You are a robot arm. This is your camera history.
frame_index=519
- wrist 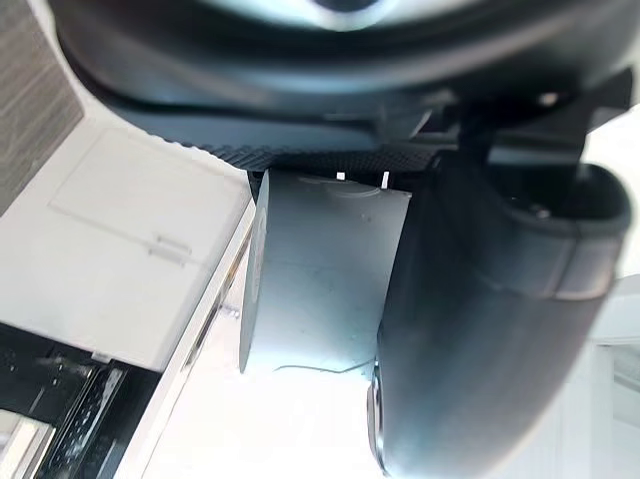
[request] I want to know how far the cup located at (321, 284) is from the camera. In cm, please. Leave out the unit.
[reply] 8.0
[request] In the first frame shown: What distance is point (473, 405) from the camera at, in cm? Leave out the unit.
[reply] 5.5
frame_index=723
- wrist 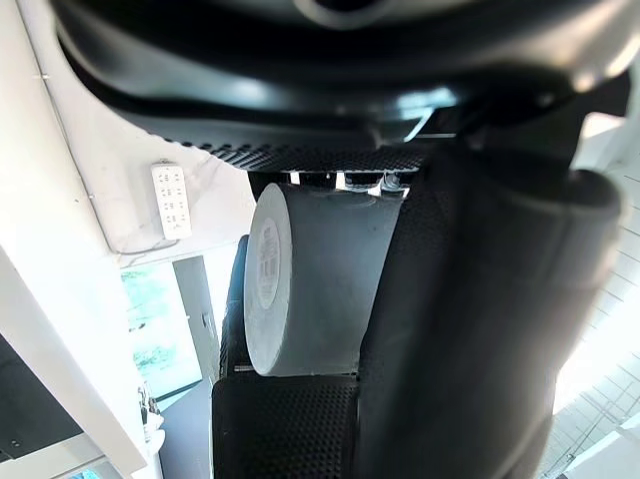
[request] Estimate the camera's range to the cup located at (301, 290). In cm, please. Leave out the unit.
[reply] 7.7
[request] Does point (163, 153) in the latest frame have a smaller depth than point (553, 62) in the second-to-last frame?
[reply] nope
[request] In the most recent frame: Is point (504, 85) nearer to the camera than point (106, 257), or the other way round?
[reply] point (504, 85)
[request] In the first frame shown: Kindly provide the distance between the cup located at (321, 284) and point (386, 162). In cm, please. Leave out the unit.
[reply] 3.7
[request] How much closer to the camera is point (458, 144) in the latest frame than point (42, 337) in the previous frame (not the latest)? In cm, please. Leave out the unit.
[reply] 93.5
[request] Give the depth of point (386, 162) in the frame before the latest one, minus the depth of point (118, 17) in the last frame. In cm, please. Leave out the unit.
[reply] 4.2
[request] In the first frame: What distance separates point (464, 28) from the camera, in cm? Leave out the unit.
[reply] 3.7
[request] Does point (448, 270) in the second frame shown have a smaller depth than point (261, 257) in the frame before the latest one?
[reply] yep
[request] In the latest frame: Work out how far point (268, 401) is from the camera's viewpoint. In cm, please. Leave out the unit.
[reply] 8.0
